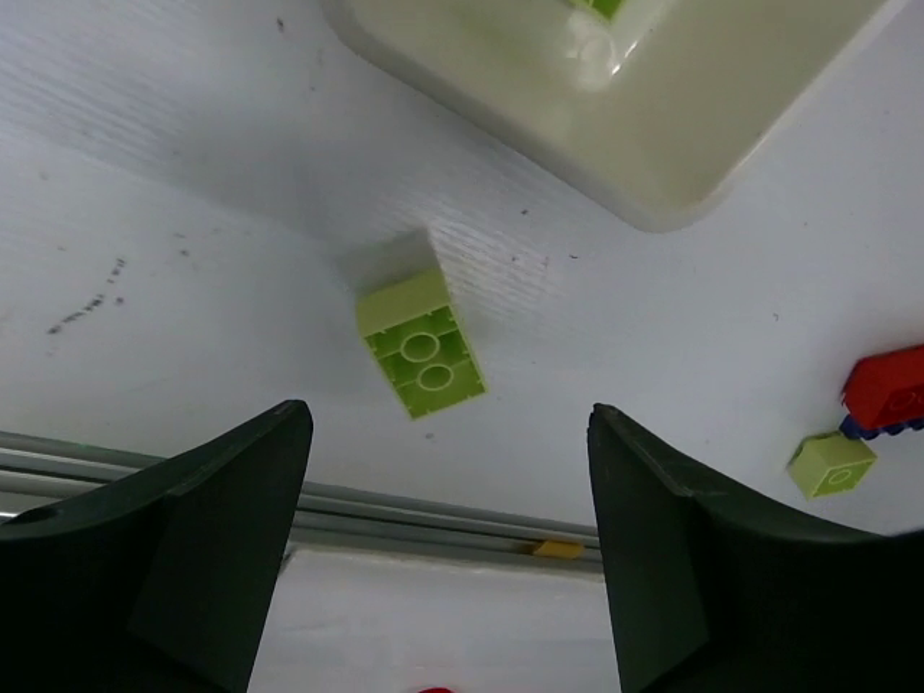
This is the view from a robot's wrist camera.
> Should I tell a person facing the camera to turn to their right from the lime green lego at pixel <409, 325> to find the red lego at pixel <884, 390>?
no
> Should I tell a person facing the camera to turn to their left from the lime green lego at pixel <409, 325> to find the red lego at pixel <884, 390>?
yes
